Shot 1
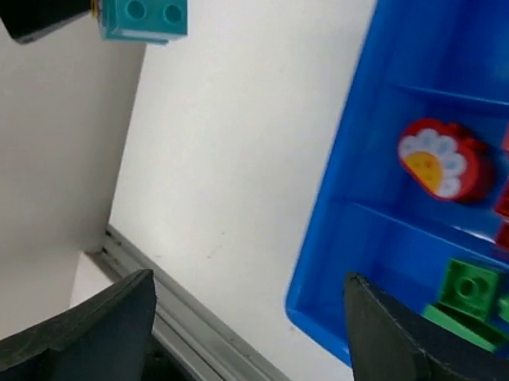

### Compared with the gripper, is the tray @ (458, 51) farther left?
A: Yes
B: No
B

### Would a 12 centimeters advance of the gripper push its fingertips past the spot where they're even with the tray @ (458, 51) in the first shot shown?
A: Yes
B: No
B

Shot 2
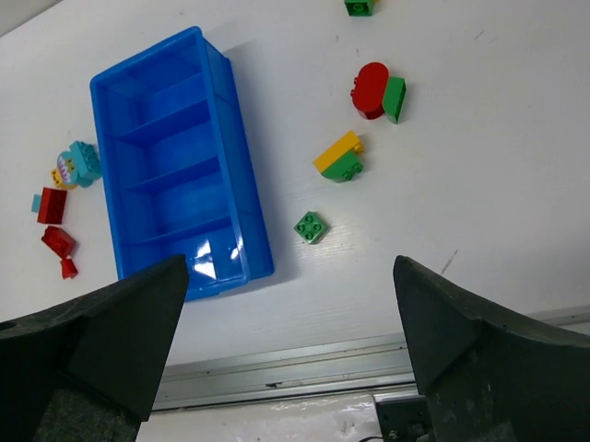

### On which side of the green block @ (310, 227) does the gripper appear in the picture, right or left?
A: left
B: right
A

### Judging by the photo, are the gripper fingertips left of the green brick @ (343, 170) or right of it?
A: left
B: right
A

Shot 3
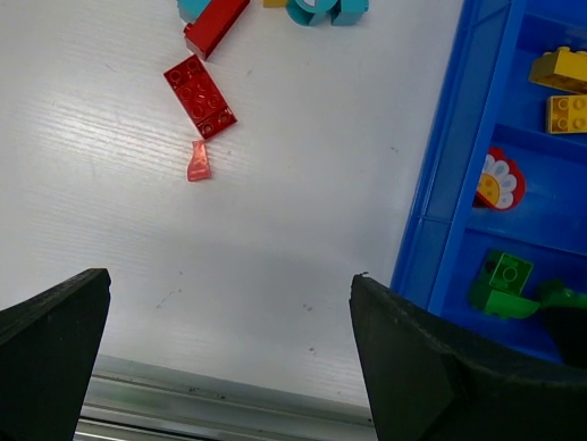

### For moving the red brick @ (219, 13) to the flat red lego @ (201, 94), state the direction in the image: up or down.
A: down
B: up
A

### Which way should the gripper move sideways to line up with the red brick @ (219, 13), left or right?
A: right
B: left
B

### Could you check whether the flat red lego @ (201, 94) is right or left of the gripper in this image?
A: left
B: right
A

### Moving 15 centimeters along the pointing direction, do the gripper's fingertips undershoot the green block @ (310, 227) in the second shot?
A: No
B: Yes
B

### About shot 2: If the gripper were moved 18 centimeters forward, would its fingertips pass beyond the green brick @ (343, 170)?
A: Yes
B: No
B

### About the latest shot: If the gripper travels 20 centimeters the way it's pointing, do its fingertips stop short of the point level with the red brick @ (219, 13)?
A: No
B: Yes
B

